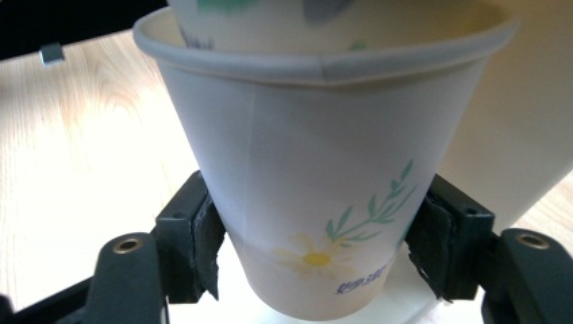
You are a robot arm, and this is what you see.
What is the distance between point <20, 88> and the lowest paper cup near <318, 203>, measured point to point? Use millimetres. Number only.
382
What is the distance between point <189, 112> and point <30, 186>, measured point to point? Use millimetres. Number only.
234
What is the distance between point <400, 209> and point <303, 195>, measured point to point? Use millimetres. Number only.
24
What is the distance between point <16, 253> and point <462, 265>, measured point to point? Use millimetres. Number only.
233
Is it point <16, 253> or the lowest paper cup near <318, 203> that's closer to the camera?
lowest paper cup near <318, 203>
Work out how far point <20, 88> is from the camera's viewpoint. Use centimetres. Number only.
30.2
